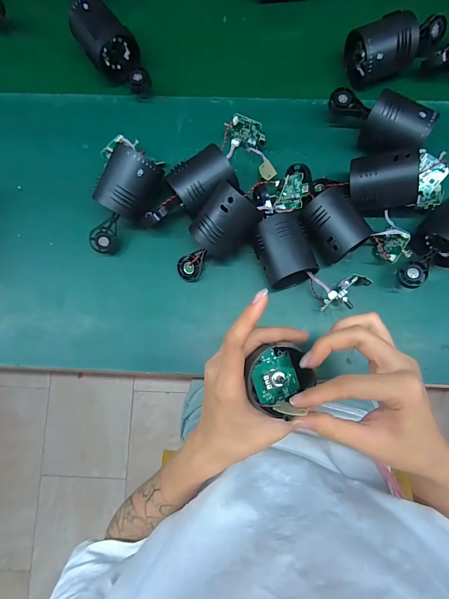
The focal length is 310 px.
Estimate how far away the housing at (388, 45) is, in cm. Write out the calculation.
Edge pixels: (344, 67), (446, 20)
Real size ≈ 13.6 cm
Apparent size = sqrt((446 - 344)^2 + (67 - 20)^2) = 112 px
Depth = focal length * real size / apparent size = 310 * 13.6 / 112 = 37.6 cm
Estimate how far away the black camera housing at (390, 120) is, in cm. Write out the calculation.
Edge pixels: (328, 111), (439, 115)
Real size ≈ 12.6 cm
Apparent size = sqrt((439 - 328)^2 + (115 - 111)^2) = 111 px
Depth = focal length * real size / apparent size = 310 * 12.6 / 111 = 35.2 cm
